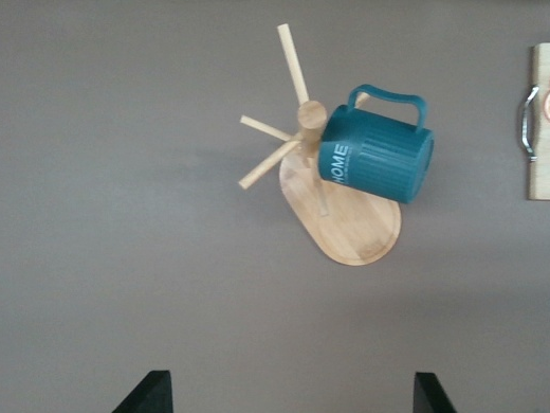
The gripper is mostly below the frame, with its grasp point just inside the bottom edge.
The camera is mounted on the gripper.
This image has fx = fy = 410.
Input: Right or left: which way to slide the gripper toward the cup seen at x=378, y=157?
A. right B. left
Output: A. right
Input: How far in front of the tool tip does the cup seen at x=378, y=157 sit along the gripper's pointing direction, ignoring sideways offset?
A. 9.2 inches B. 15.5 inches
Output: A. 9.2 inches
